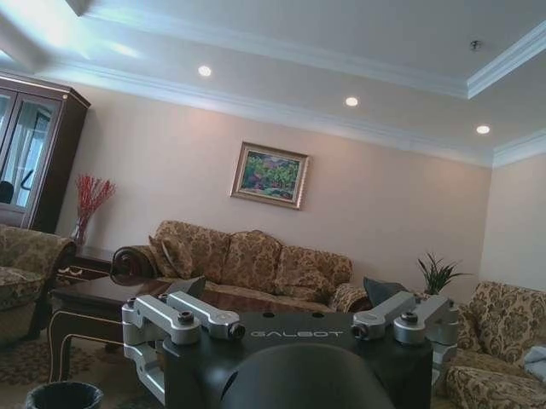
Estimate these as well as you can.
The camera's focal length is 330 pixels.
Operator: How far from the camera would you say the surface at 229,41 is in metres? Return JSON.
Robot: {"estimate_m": 2.9}
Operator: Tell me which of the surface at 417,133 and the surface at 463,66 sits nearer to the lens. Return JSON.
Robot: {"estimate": "surface at 463,66"}
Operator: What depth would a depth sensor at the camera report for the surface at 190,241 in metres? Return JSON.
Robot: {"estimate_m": 3.4}
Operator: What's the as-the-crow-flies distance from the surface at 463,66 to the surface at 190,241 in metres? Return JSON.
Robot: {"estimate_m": 2.9}
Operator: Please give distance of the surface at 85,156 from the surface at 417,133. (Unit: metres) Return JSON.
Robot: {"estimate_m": 3.8}
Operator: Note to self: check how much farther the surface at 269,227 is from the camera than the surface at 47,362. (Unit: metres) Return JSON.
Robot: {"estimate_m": 1.9}
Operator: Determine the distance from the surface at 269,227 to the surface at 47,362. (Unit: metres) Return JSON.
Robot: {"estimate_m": 2.3}
